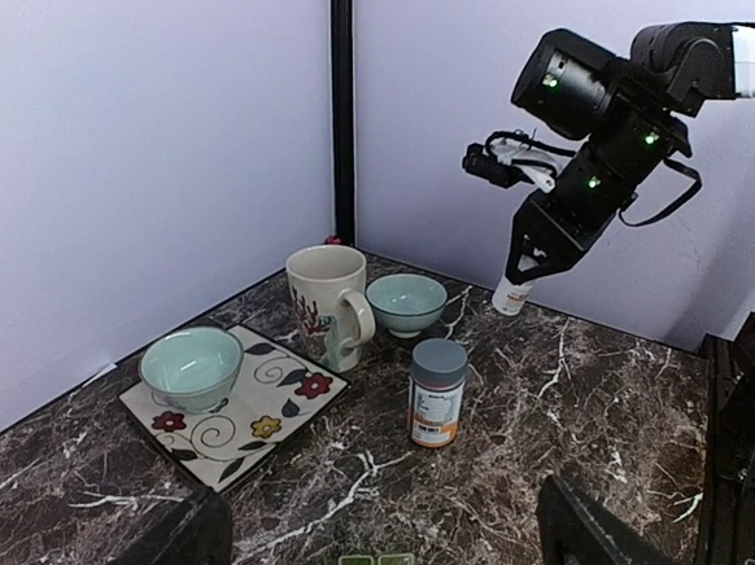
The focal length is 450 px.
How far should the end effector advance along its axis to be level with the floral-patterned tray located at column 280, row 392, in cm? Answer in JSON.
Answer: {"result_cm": 33.6}
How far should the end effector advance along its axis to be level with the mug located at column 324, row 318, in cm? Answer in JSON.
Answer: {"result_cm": 36.7}
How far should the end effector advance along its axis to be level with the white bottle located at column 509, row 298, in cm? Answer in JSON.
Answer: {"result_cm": 31.3}
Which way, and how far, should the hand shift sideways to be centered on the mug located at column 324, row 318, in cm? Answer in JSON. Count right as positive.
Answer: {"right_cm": -6.2}
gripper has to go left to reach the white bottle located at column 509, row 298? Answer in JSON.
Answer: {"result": false}
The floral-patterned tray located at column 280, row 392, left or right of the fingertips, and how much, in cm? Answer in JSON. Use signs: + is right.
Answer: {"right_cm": -11.5}
